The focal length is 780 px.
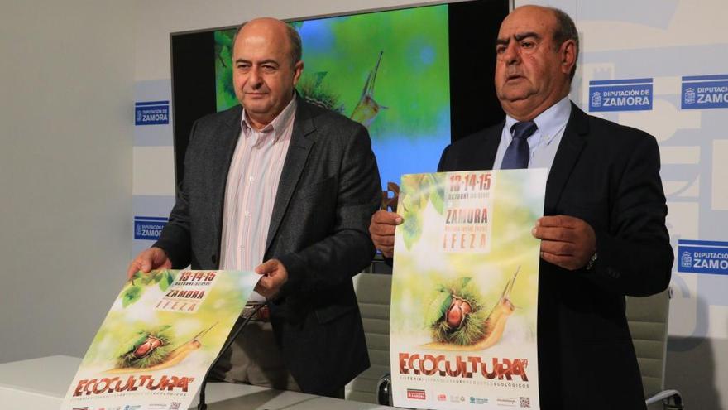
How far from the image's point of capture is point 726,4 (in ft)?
11.4

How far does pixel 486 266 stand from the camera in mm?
1562

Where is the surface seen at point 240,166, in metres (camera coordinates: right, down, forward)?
(-0.35, -0.11, 2.23)

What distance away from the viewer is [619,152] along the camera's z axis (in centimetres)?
181

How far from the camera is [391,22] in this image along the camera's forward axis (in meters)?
4.14

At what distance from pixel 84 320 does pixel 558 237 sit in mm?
4020

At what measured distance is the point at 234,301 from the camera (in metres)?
1.66

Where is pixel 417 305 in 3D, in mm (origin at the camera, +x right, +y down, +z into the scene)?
(110, 207, 1603)

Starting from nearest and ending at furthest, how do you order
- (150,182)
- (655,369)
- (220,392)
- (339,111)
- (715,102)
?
(220,392) < (655,369) < (715,102) < (339,111) < (150,182)

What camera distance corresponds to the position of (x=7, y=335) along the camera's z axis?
13.9 ft

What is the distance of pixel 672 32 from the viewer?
3592 millimetres

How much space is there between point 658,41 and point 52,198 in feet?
11.2

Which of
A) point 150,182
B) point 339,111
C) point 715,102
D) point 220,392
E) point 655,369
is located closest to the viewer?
point 220,392

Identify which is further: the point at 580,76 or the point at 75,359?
the point at 580,76

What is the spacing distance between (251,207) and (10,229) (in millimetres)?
2643

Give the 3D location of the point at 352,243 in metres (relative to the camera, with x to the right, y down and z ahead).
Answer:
(-0.03, 0.10, 2.08)

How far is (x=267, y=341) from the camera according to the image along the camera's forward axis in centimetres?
210

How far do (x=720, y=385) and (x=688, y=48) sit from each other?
60.9 inches

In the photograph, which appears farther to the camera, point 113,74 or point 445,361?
point 113,74

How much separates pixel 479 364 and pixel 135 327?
0.76 meters

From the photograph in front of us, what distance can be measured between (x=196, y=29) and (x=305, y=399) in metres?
3.47

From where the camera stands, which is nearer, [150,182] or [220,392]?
[220,392]

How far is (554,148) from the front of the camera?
6.20 feet
